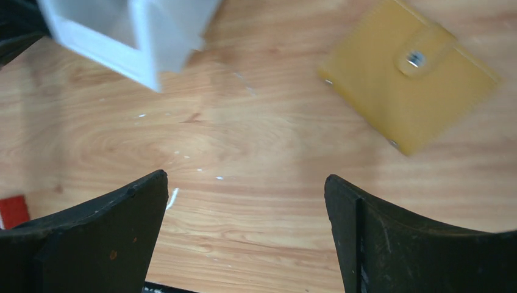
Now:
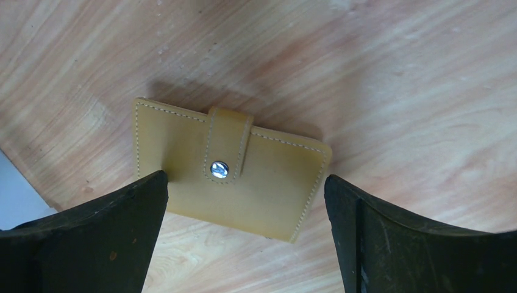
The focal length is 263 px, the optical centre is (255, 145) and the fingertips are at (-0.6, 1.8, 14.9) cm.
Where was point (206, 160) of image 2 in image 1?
[412, 49]
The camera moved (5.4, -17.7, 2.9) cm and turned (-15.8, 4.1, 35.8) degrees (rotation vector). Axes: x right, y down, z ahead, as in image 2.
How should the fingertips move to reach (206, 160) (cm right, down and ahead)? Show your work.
Same point in image 1: (412, 49)
Lens distortion: small
Without the rotation = (412, 49) rotated by (15.8, -4.1, -35.8) degrees = (294, -123)
Shift in y = -123 - 160 = -283 px
Pixels from centre = -123 - 145 = -268 px
Depth = (focal length × move down - pixels from centre × move ahead) / shift = (263 × (-17.7) - (-268) × 2.9) / (-283) = (-4655.1 - (-777.2)) / (-283) = -3877.9 / (-283) = 13.7 cm
Right of the camera = (x - centre x) × depth / focal length = (206 - 255) × 13.7 / 263 = -2.6 cm
Down from the camera = (y - centre y) × depth / focal length = (160 - 145) × 13.7 / 263 = 0.8 cm
Offset = (right, down, depth) - fingertips = (-2.6, 0.8, 13.7) - (-0.6, 1.8, 14.9) = (-2.0, -1.0, -1.2) cm
Between the fingers? maybe
